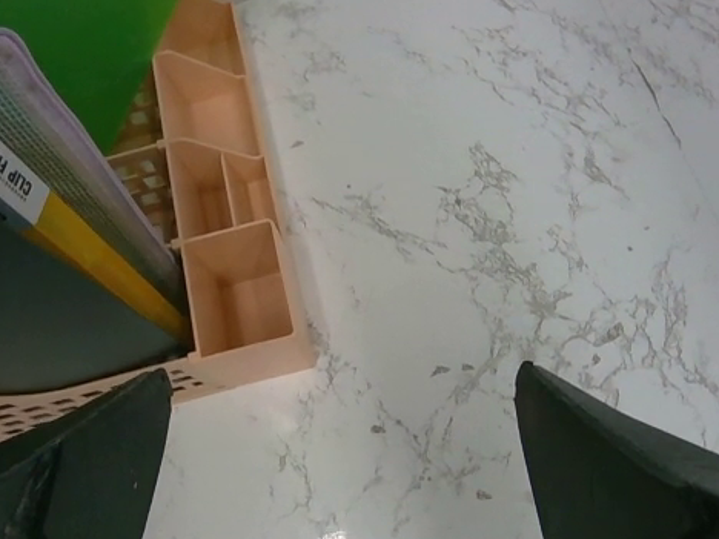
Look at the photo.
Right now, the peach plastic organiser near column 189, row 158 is 33.9 cm from the gripper tips.
